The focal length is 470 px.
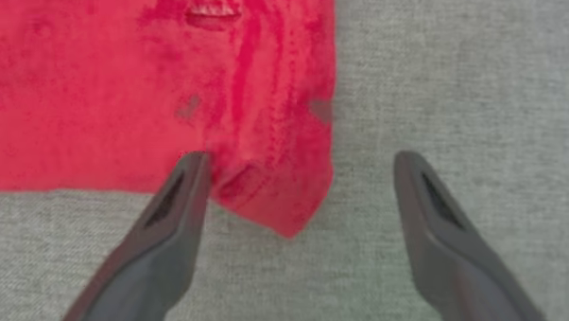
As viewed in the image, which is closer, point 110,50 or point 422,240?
point 422,240

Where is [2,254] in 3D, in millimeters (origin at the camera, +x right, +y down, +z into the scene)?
(-80, 27, 134)

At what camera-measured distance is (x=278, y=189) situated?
11.6 cm

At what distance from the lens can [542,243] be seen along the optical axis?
0.135 metres

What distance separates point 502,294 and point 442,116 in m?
0.072

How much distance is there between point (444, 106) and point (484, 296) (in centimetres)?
7.4

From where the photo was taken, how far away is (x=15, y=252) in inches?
5.26

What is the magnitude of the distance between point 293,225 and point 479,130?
0.205 feet

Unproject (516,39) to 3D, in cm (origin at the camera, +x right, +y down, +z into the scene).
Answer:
(7.1, -3.7, 13.8)

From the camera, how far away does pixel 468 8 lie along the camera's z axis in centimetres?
13.8

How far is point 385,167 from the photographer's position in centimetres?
13.4

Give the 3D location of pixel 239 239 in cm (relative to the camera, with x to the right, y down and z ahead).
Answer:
(-1.3, 2.2, 13.4)

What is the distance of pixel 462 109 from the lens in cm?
13.6

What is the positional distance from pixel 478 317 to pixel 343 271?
6.4 cm

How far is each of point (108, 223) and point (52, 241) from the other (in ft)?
0.055

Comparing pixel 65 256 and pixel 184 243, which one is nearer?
pixel 184 243

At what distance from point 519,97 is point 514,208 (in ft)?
0.109

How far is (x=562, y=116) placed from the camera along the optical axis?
136 millimetres

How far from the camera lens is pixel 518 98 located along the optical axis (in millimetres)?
136

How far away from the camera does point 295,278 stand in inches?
5.29
